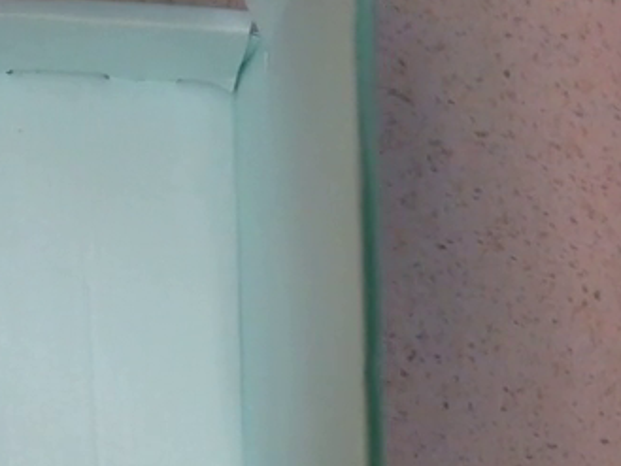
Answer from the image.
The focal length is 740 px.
1. Please determine whether the point at (446, 112) is closer to the camera than the point at (168, 440).
A: Yes B: No
B
2. From where this photo was taken, how far away is the point at (446, 446)?
A: 99.7 cm B: 54.3 cm C: 29.5 cm
C
3. Could you check if the point at (595, 204) is closer to the camera than 70 cm?
A: Yes B: No
A
4. Can you estimate how far the point at (168, 440) is from the point at (465, 197)?
A: 21.8 cm B: 15.1 cm
B
5. Compute the depth of the point at (582, 74) in camera coordinates.
A: 69.6 cm B: 32.7 cm
B
